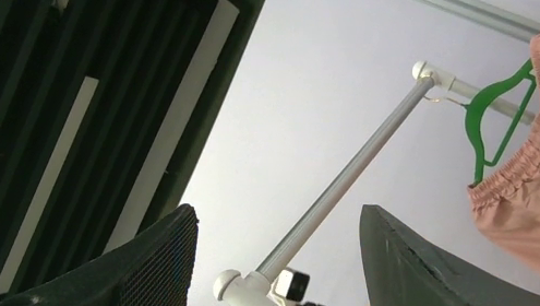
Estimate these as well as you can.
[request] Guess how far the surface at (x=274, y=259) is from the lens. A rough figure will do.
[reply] 0.45 m
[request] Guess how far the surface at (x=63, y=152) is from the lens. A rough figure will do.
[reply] 2.23 m
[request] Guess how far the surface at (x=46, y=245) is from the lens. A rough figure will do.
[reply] 2.41 m
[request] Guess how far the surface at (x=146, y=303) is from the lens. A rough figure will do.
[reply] 0.10 m
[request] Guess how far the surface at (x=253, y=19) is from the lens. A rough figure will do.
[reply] 2.65 m
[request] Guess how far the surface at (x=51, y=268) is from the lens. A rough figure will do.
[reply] 2.52 m
